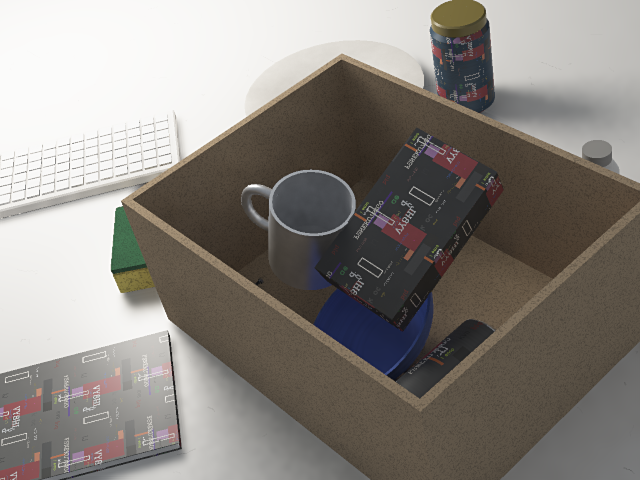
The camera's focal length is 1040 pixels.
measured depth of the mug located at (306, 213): 1047 mm.
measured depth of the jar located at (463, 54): 1223 mm.
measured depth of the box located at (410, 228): 940 mm.
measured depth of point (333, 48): 1433 mm.
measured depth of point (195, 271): 958 mm.
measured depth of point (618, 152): 1190 mm.
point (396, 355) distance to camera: 990 mm.
